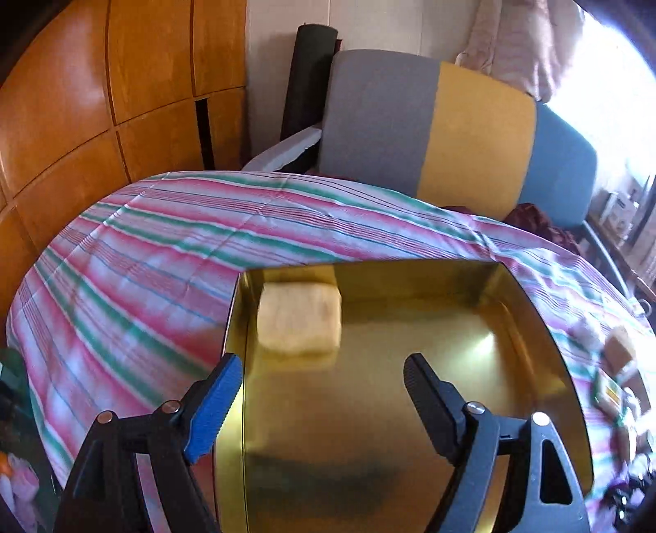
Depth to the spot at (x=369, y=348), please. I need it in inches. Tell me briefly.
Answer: About 8.4 inches from the camera.
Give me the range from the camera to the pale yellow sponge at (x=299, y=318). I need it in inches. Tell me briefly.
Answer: 7.4 inches from the camera.
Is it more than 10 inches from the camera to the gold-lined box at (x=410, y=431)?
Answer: no
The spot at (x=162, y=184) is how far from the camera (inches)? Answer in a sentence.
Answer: It's 17.5 inches away.
